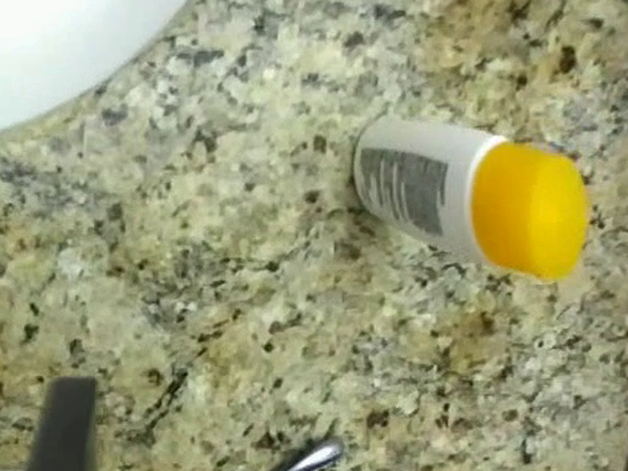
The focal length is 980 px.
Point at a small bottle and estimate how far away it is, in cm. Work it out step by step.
Location: (468, 188)
Edges: (455, 254), (486, 132)
Apparent size = sqrt((486 - 455)**2 + (254 - 132)**2) = 126 px
Actual size ~ 4.1 cm
Depth = focal length * actual size / apparent size = 980 * 4.1 / 126 = 31.9 cm
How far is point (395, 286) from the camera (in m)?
0.41
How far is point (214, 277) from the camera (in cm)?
38.5
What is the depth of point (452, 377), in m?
0.42
